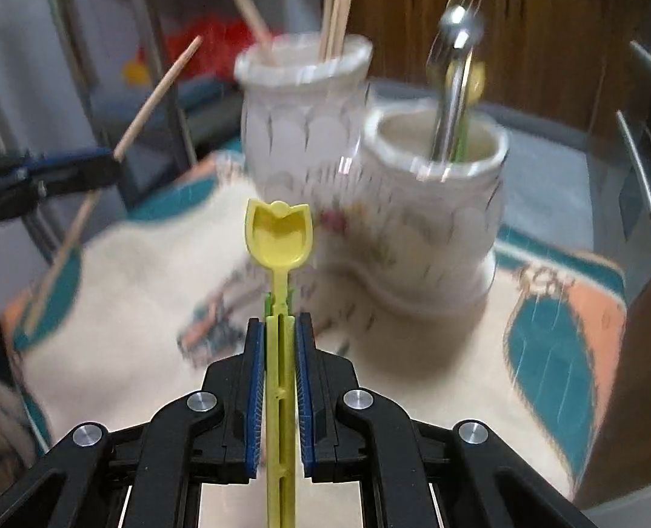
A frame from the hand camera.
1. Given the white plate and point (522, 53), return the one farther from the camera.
no white plate in view
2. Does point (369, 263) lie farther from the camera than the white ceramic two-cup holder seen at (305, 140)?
yes
